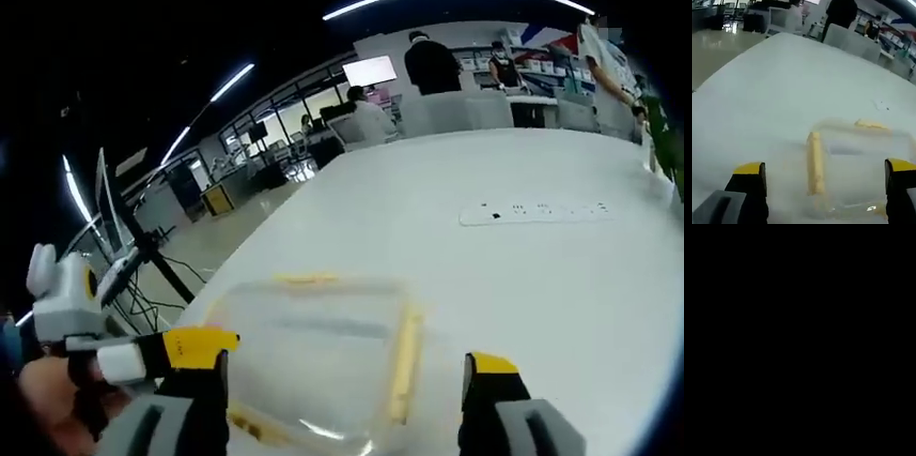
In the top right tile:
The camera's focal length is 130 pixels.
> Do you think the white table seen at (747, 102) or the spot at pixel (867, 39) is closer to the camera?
The white table seen at (747, 102), it seems.
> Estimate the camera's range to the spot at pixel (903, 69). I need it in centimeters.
I'd say 163 centimeters.
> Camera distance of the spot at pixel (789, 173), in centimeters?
Around 16 centimeters.
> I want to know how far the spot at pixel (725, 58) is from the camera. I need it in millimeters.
The spot at pixel (725, 58) sits about 1895 millimeters away.
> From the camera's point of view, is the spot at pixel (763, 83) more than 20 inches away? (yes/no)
No
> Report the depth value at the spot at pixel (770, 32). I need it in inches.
Close to 75 inches.
